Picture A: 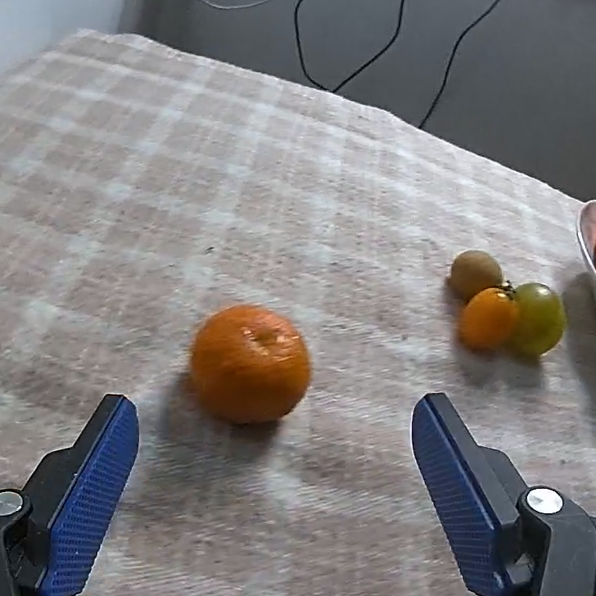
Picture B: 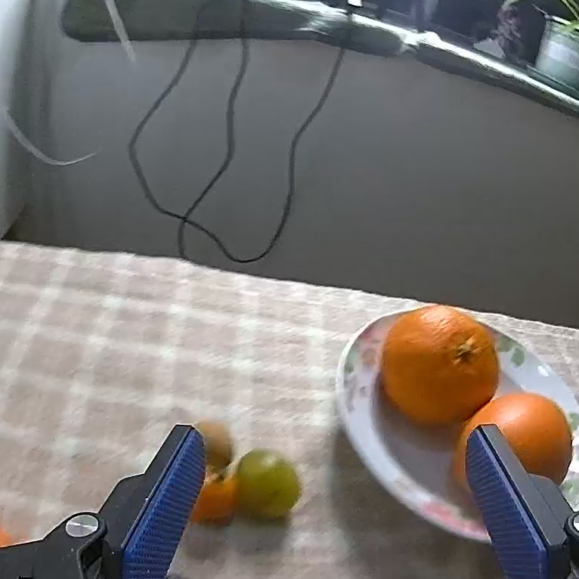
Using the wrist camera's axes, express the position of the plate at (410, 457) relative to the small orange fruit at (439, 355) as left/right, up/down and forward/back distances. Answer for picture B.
1.4 cm left, 6.2 cm down, 1.0 cm forward

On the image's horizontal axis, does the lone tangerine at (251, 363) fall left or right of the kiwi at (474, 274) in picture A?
left

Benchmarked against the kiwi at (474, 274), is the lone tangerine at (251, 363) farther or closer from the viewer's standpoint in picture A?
closer

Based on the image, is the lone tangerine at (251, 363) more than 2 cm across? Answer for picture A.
yes

